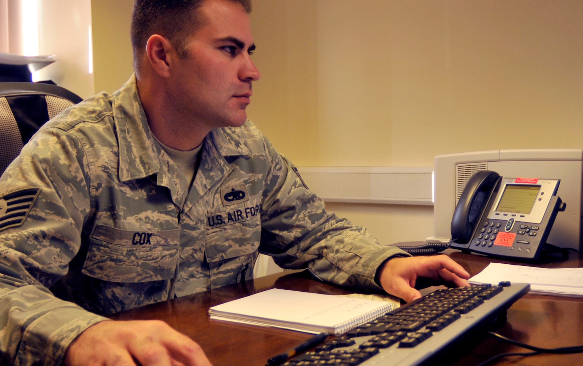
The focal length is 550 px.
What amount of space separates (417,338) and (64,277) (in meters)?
0.81

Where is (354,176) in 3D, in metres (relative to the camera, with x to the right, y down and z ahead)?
(0.27, -0.03, 2.31)

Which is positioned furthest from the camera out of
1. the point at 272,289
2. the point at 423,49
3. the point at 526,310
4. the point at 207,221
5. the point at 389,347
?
the point at 423,49

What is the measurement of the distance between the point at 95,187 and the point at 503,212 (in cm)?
98

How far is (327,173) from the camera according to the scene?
240cm

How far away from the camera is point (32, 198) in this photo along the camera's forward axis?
34.9 inches

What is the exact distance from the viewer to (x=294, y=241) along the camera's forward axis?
4.24ft

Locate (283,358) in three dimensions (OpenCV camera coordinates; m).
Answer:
(-0.01, 0.19, 0.60)

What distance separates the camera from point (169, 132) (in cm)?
122

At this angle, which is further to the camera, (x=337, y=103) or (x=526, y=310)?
(x=337, y=103)

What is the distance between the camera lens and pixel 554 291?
949 millimetres

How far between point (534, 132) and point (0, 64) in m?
1.91

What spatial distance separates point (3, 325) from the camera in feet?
2.19

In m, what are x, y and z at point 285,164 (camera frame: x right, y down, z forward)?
(-0.01, -0.05, 1.40)

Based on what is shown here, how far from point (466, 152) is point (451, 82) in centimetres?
53

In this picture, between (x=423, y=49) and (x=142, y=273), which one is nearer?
(x=142, y=273)

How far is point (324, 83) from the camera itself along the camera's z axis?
2451 millimetres

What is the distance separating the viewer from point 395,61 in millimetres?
2219

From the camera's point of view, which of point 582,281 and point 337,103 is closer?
point 582,281

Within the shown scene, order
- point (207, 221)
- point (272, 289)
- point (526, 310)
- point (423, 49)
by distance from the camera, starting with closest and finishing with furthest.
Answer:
point (526, 310), point (272, 289), point (207, 221), point (423, 49)

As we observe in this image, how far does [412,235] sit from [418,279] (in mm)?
1192

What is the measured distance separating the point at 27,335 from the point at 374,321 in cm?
40

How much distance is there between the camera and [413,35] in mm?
2161
